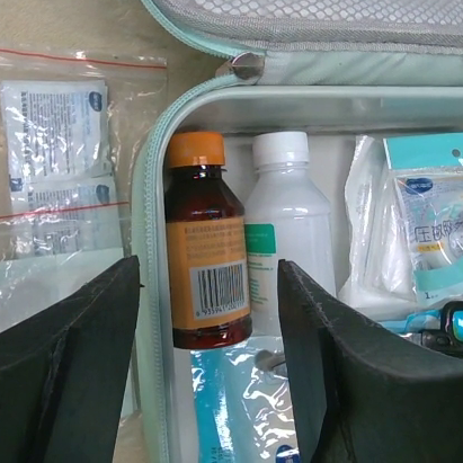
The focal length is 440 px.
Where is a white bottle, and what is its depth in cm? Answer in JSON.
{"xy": [287, 210], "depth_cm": 21.0}
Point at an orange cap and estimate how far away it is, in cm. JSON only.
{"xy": [190, 148], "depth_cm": 20.4}
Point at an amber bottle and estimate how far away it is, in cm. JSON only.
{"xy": [205, 214], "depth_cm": 19.7}
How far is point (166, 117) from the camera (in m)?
0.160
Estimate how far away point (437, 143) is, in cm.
25.1
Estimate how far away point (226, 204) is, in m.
0.203
